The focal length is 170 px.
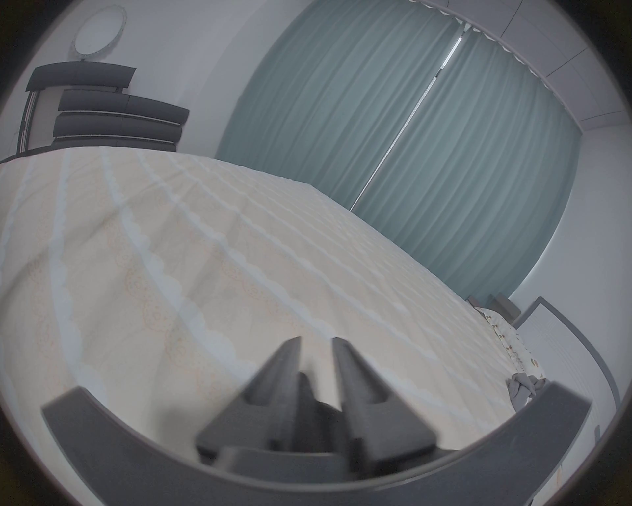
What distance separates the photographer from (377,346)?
0.164 m

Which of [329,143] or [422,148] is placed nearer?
[422,148]

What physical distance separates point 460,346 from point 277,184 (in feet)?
2.308

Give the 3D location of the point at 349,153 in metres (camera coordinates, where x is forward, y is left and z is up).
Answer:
(1.253, -0.273, 0.801)

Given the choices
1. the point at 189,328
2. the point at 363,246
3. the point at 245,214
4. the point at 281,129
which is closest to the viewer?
the point at 189,328

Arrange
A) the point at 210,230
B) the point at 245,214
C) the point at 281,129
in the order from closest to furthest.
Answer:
1. the point at 210,230
2. the point at 245,214
3. the point at 281,129

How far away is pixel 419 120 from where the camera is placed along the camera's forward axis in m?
0.971

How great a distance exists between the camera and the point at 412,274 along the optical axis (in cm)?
54.6

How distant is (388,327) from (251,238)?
0.211 metres

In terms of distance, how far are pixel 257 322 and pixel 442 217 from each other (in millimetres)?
1466

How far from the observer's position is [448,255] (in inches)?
46.01

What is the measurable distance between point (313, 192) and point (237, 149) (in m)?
1.439

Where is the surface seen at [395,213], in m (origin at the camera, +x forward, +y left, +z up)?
(1.245, -0.626, 0.306)

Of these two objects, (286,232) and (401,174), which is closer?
(286,232)

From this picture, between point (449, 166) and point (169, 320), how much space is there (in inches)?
62.43

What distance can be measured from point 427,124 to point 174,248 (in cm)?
161.0

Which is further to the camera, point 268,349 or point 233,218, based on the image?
point 233,218

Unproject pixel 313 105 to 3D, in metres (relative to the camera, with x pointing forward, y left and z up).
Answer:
(1.219, 0.015, 1.296)

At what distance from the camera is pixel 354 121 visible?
1.158m

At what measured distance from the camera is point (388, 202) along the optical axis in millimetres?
1244

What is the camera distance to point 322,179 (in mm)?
1390

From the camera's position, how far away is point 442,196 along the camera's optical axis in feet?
3.539

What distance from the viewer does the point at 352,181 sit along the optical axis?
130.2 cm
